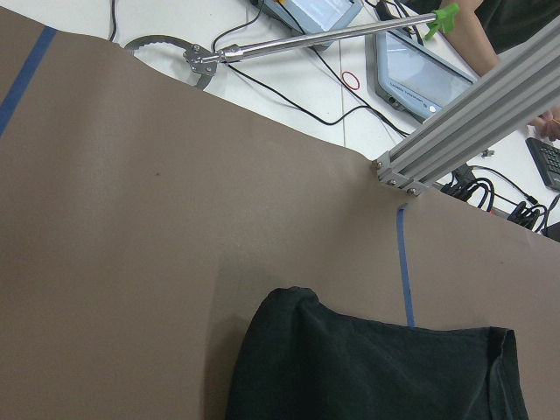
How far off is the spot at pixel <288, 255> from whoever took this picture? It's roughly 379 mm from the lens.
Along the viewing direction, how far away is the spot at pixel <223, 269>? Approximately 340 mm.
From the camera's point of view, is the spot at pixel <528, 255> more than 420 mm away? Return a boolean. true
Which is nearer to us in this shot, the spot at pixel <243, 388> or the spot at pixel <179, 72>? The spot at pixel <243, 388> sits closer.
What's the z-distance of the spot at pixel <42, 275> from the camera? 272 mm.
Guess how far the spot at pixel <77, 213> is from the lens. The depth is 301 mm.
